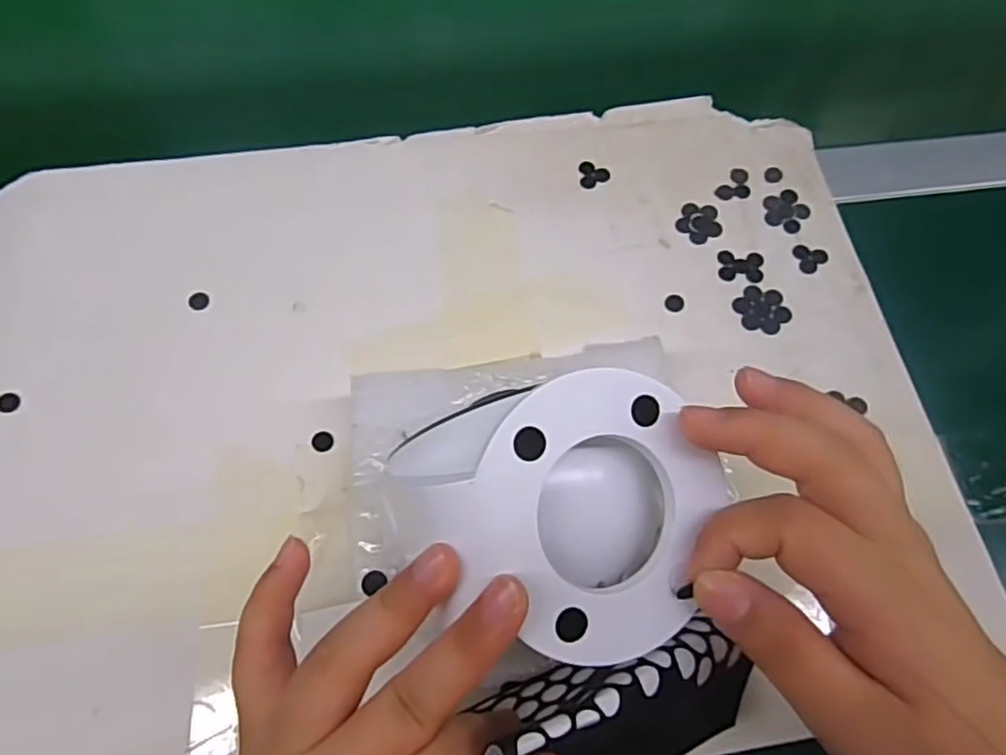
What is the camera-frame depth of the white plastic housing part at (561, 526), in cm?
21.1
